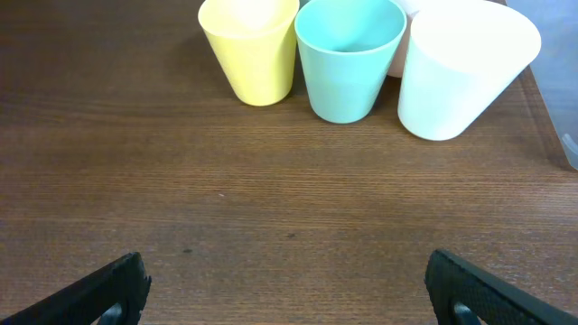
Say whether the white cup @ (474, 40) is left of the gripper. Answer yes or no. No.
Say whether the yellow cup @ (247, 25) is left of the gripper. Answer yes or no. Yes.
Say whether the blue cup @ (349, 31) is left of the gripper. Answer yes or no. No.
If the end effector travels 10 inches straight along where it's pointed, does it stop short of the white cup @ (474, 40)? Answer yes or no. No.
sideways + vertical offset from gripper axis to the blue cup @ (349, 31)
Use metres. Right by 0.050 metres; up by 0.064 metres.
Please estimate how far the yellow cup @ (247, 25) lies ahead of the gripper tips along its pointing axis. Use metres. Approximately 0.220 metres.
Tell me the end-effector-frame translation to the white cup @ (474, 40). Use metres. Right by 0.125 metres; up by 0.061 metres; forward by 0.143 metres.
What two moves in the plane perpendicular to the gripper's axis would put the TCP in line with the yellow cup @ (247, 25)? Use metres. Left by 0.038 metres; up by 0.068 metres.
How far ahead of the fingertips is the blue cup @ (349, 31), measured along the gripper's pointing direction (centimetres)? Approximately 19.9 centimetres.
